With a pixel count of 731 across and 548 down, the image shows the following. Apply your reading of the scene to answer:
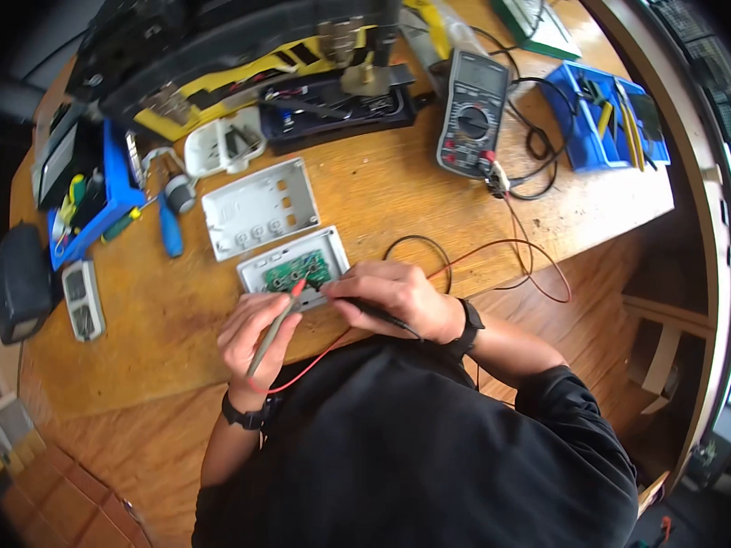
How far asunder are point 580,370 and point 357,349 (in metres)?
1.835

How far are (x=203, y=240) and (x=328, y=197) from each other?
186 mm

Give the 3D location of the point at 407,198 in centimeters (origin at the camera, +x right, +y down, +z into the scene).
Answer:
(5.5, -9.9, 35.7)

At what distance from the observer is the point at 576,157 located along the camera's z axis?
0.350 metres

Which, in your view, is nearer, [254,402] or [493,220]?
[254,402]

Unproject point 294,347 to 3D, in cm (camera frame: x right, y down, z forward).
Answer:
(-9.7, 10.0, 36.5)

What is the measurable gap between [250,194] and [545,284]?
1484 mm

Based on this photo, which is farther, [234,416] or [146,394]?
[146,394]

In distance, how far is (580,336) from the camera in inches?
53.19

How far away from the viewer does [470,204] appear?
36.5 cm

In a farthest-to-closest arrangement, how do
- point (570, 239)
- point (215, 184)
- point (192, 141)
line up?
point (570, 239), point (215, 184), point (192, 141)

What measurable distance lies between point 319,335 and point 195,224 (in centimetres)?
23.7

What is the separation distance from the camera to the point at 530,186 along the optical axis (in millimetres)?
360

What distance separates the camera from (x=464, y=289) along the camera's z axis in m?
0.378

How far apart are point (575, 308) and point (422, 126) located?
5.109 feet

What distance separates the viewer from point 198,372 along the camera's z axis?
1.190 feet

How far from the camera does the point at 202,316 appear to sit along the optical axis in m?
0.355

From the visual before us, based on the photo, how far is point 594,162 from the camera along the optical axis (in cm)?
31.5

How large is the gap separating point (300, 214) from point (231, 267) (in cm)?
12.0

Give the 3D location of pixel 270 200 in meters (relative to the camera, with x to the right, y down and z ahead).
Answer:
(-0.124, -0.097, 0.341)

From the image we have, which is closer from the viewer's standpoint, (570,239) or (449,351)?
(449,351)

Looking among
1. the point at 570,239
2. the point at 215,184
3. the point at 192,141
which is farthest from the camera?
the point at 570,239

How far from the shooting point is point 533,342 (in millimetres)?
335
